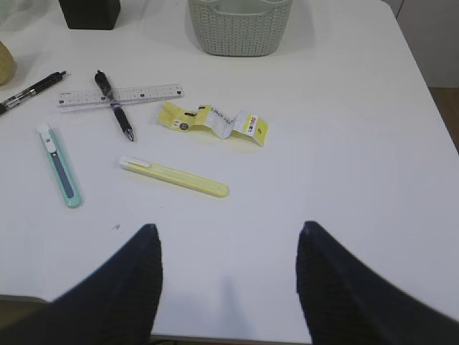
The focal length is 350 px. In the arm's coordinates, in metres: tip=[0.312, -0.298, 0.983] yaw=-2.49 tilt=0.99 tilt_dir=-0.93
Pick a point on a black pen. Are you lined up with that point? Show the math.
Black pen: pixel (101, 79)
Going straight down, the gripper lands at: (220, 324)
Gap right in the image ~ -0.163 m
Gap up in the image ~ 0.313 m
Image right, in the arm's axes = (cos(yaw), sin(yaw)) = (cos(-2.49), sin(-2.49)) = (-0.795, -0.606)
Image up, in the arm's axes = (-sin(yaw), cos(yaw)) = (0.606, -0.795)
Move = gap right * image right + gap up * image up = -0.163 * (-0.795, -0.606) + 0.313 * (0.606, -0.795) = (0.319, -0.150) m
New position = tip + move = (0.312, -0.298) + (0.319, -0.150) = (0.631, -0.448) m
Distance to move = sqrt(0.319**2 + (-0.150)**2) = 0.353 m
Lined up (within 0.02 m)? 0.353 >= 0.02, so no
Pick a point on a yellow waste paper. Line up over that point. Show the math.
Yellow waste paper: pixel (177, 118)
Going straight down, the gripper lands at: (220, 324)
Gap right in the image ~ -0.055 m
Gap up in the image ~ 0.246 m
Image right, in the arm's axes = (cos(yaw), sin(yaw)) = (cos(-2.49), sin(-2.49)) = (-0.795, -0.606)
Image up, in the arm's axes = (-sin(yaw), cos(yaw)) = (0.606, -0.795)
Move = gap right * image right + gap up * image up = -0.055 * (-0.795, -0.606) + 0.246 * (0.606, -0.795) = (0.193, -0.162) m
New position = tip + move = (0.312, -0.298) + (0.193, -0.162) = (0.505, -0.460) m
Distance to move = sqrt(0.193**2 + (-0.162)**2) = 0.252 m
Lined up before moving (within 0.02 m)? 0.252 >= 0.02, so no
